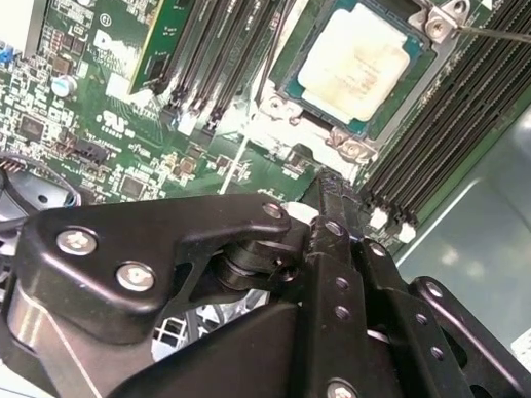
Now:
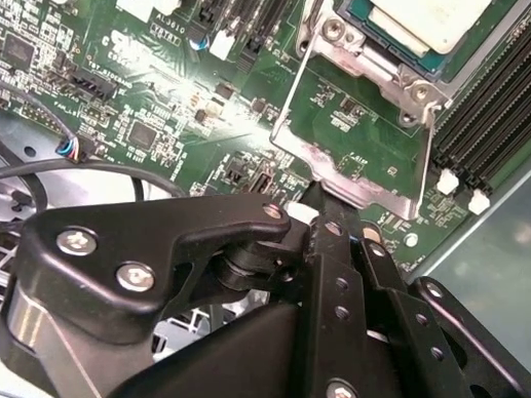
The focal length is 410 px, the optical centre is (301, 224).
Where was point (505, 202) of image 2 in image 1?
[431, 232]
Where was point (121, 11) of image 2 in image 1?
[110, 97]
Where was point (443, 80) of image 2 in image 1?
[369, 138]
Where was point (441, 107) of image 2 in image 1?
[369, 159]
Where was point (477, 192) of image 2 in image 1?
[405, 225]
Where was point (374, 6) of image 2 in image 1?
[305, 89]
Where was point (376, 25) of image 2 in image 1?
[308, 102]
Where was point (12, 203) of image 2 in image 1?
hidden
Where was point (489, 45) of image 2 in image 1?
[403, 111]
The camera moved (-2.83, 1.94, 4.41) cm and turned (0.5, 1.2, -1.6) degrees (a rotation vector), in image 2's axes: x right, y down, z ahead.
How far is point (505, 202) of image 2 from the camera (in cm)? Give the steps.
In image 1: (431, 232)
Lens distortion: small
With the camera's turn undone = (431, 232) rotated by (-0.5, -1.2, 1.6) degrees = (421, 239)
Shift in x = 421 - 505 = -84 px
Pixels from centre = 421 - 301 = 120 px
Depth = (focal length * move right - pixels from centre * move ahead) / shift = (410 * (-2.83) - 120 * 4.41) / (-84) = (-1160.3 - 529.2) / (-84) = -1689.5 / (-84) = 20.1 cm
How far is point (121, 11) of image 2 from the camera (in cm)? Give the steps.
In image 1: (110, 97)
Lens distortion: small
With the camera's turn undone = (110, 97) rotated by (-0.5, -1.2, 1.6) degrees = (104, 94)
Shift in y = 94 - 11 = 83 px
Pixels from centre = 94 - 224 = -130 px
Depth = (focal length * move down - pixels from centre * move ahead) / shift = (410 * 1.94 - (-130) * 4.41) / 83 = (795.4 - (-573.3)) / 83 = 1368.7 / 83 = 16.5 cm
